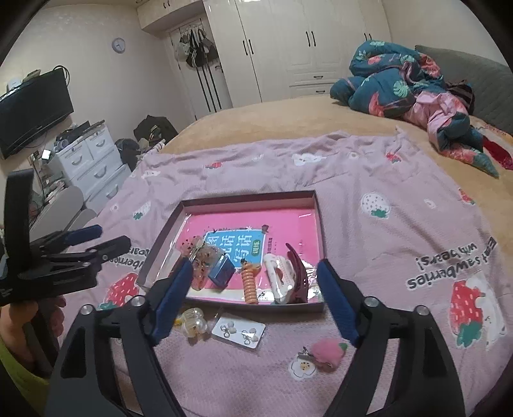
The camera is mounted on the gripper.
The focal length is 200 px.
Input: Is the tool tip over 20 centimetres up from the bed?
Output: No
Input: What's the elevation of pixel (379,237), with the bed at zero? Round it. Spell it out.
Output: Zero centimetres
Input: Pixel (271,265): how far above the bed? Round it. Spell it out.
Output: Two centimetres
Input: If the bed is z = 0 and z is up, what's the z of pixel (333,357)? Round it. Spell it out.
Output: Three centimetres
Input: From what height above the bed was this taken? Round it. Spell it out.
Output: Twenty-six centimetres
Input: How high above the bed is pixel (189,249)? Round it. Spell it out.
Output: Two centimetres
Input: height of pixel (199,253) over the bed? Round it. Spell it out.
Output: Two centimetres
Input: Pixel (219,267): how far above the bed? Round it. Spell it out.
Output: Two centimetres
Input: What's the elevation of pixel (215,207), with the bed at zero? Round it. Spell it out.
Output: Zero centimetres
